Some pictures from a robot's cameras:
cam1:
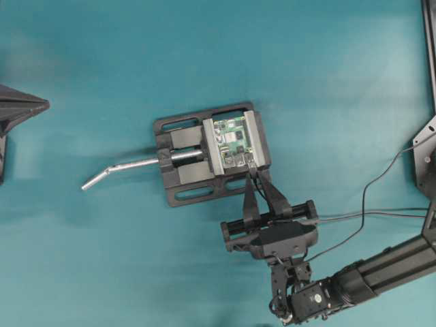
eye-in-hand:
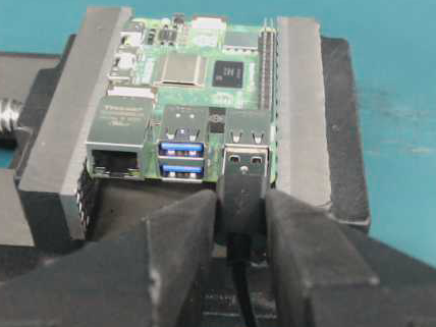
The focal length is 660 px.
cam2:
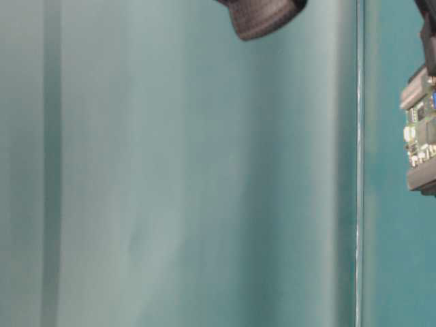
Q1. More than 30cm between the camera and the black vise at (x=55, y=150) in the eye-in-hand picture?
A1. no

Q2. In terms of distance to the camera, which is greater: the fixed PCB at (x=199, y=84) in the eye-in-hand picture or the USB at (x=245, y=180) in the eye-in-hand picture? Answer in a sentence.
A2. The fixed PCB sits farther back.

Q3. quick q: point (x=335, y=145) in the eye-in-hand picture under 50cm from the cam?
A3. yes

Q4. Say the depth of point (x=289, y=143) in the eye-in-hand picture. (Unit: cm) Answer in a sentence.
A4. Its depth is about 20.9cm.

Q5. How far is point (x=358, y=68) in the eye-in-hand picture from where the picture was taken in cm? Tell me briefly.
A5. Roughly 33.6cm.

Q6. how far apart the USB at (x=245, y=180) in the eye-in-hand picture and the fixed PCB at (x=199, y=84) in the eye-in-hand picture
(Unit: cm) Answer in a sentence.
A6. My estimate is 8.9cm.

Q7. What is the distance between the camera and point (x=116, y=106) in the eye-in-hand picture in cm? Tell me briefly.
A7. 19.9cm.

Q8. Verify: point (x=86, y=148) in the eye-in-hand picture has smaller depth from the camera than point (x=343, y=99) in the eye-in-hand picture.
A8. yes

